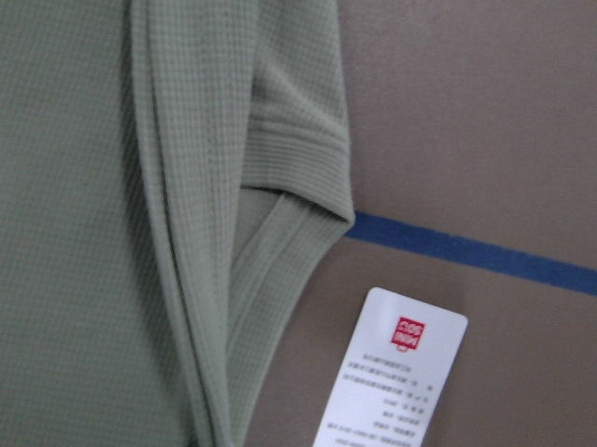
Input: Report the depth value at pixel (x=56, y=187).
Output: 13.4 centimeters
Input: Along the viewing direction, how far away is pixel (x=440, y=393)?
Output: 16.2 centimeters
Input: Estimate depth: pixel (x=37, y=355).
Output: 13.5 centimeters
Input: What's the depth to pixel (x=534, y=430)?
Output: 17.0 centimeters
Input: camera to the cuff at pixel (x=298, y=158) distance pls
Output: 14.5 centimeters
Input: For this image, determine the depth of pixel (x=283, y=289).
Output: 14.8 centimeters
